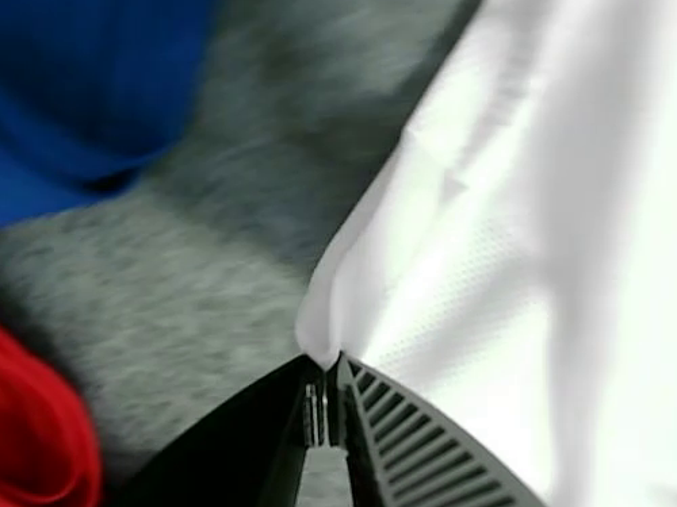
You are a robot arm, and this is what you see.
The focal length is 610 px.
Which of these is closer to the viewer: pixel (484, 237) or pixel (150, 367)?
Pixel (484, 237)
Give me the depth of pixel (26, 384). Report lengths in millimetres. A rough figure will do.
141 mm
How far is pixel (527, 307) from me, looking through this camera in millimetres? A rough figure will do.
132 mm
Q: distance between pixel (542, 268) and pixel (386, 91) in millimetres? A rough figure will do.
50 mm
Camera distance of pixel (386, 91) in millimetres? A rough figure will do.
118 mm
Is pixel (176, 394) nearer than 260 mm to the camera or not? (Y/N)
Y
